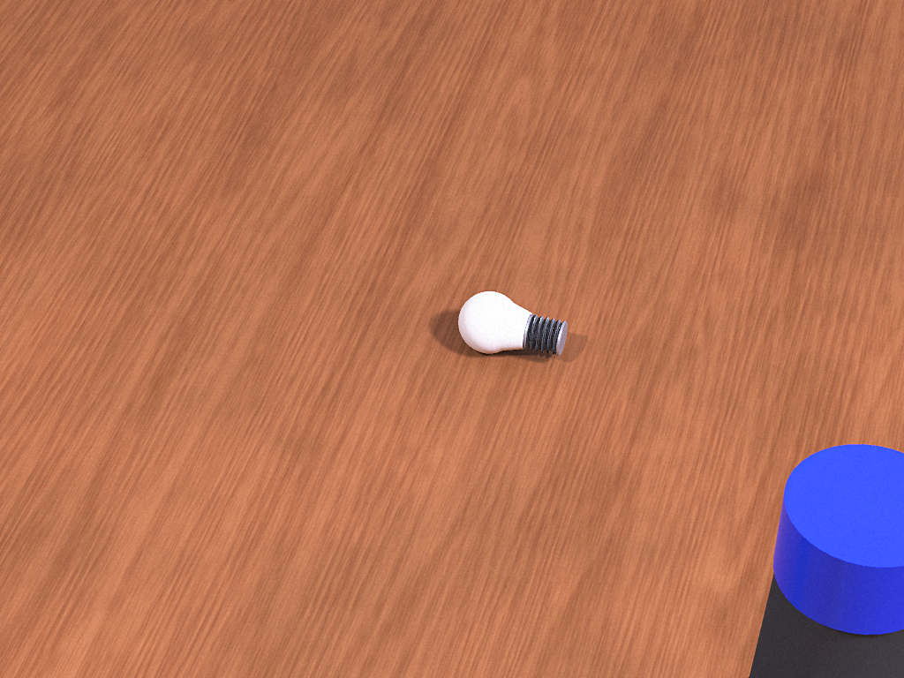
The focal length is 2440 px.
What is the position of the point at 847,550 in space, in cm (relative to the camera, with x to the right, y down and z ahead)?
(6.7, 3.6, 41.5)

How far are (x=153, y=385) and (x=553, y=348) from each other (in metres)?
0.129

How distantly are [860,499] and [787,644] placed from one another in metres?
0.031

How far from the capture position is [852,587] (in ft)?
1.366

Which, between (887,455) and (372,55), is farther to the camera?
(372,55)

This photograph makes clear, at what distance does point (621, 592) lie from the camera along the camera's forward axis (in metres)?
0.719

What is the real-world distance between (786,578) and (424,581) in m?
0.302

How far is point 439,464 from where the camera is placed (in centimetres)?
75.8

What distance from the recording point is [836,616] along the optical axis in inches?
16.61

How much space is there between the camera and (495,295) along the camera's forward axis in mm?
789

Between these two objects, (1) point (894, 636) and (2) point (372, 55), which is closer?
(1) point (894, 636)

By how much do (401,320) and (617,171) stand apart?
0.113 meters

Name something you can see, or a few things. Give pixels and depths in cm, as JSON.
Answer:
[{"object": "bulb", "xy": [508, 327], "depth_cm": 78.4}]

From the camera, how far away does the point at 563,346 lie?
0.792 meters

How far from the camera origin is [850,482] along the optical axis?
16.82 inches

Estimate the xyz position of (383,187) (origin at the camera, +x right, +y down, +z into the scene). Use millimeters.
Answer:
(-24, -54, 862)

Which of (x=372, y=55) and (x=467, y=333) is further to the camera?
(x=372, y=55)

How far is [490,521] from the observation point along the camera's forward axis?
0.740 meters
